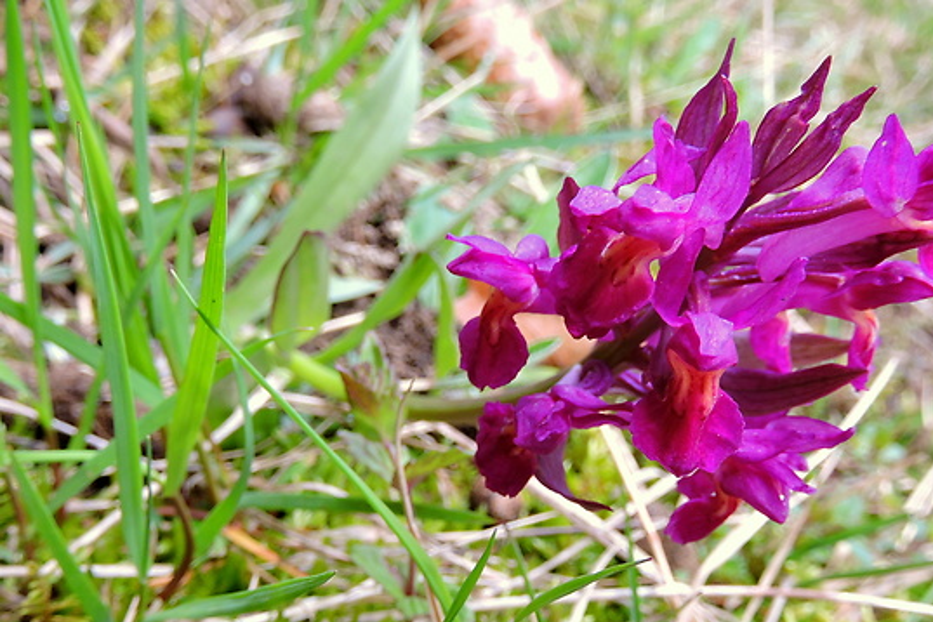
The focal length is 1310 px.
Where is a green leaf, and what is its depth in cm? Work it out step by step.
Pixel: (117, 383)
Edges: (79, 139), (145, 574)
Apparent span = √((145 − 79)² + (574 − 139)²) = 440 px
Actual span ≈ 4.8 cm
Depth = focal length × actual span / apparent span = 1310 × 4.8 / 440 = 14.3 cm
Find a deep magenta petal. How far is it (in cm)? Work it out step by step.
Pixel: (786, 386)
Edges: (723, 390), (862, 376)
Apparent span = √((862 − 723)² + (390 − 376)²) = 140 px
Actual span ≈ 1.6 cm
Depth = focal length × actual span / apparent span = 1310 × 1.6 / 140 = 15.0 cm
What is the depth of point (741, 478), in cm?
15.1
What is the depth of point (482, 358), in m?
0.15
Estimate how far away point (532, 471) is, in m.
0.15
